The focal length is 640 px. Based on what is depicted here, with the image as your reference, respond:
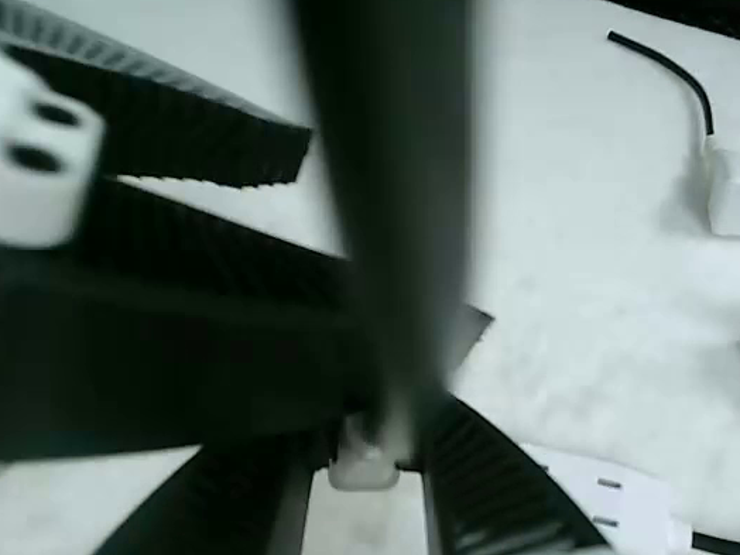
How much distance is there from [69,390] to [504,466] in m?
0.063

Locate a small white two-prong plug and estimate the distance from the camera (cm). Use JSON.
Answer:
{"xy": [363, 462], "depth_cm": 12.8}

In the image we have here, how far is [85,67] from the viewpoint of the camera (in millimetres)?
93

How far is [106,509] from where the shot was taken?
228mm

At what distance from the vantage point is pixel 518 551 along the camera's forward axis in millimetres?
80

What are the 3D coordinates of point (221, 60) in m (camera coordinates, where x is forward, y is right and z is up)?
(0.458, -0.105, 0.154)

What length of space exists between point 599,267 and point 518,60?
18.7cm

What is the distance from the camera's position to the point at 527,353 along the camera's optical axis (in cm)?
26.2

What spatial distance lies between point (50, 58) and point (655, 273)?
0.263 m

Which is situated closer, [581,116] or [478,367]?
[478,367]

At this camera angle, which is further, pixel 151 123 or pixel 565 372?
pixel 565 372

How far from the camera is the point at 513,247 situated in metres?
0.307

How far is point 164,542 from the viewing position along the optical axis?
81 millimetres

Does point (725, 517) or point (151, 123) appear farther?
point (725, 517)

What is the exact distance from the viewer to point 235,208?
34.4cm

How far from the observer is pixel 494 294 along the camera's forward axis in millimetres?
286

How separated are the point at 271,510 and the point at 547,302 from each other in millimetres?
213

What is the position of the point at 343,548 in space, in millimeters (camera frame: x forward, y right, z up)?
(213, -9, -90)
